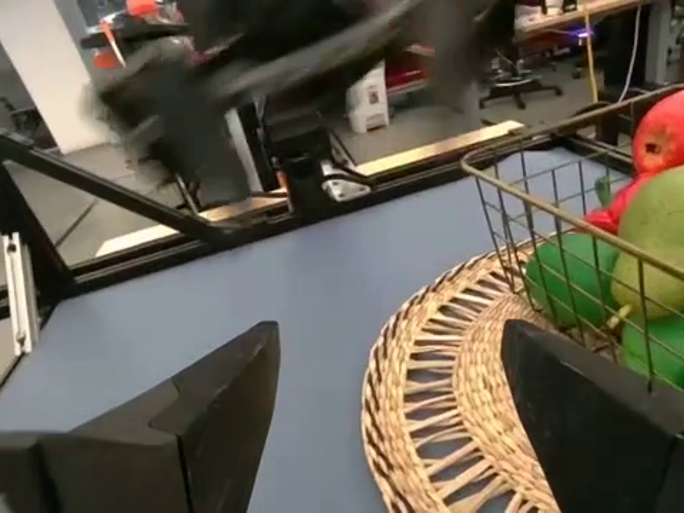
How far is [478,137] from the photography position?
27.63 inches

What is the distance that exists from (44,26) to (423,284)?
498.8cm

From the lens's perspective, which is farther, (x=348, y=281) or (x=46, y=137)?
(x=46, y=137)

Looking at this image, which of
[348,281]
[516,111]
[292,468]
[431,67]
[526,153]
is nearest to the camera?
[431,67]

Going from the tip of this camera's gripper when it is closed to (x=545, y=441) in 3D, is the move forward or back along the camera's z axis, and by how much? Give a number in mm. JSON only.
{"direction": "back", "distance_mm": 22}

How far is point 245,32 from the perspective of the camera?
199 mm

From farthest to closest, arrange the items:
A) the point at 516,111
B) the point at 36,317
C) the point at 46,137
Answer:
the point at 46,137 > the point at 516,111 > the point at 36,317

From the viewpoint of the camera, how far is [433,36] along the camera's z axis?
0.565ft

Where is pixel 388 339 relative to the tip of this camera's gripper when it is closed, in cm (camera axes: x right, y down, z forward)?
(2.6, 4.8, 26.3)

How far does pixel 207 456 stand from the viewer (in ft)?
0.215

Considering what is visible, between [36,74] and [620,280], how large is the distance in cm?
522.0

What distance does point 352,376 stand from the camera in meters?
0.354

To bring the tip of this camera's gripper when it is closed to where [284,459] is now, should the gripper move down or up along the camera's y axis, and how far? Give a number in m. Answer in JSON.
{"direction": "down", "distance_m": 0.116}

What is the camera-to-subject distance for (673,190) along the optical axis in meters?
0.246

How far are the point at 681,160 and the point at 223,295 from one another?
17.01 inches

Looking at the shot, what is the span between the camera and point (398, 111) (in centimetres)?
411.5

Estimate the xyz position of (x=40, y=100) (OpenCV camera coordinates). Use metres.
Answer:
(-2.832, -1.464, 4.309)

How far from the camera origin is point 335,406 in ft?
1.093

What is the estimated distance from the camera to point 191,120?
0.190 meters

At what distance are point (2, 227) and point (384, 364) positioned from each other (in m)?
0.497

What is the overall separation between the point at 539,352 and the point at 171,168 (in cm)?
18.1

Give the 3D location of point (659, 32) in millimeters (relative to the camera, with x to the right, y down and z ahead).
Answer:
(1803, -1277, 2586)

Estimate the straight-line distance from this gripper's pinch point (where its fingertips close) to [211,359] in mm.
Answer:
44

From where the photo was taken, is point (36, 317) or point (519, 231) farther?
point (36, 317)

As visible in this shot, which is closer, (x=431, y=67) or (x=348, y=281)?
(x=431, y=67)

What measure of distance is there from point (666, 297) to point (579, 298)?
0.054 meters

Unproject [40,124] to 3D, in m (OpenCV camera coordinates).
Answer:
(-2.887, -1.261, 4.394)
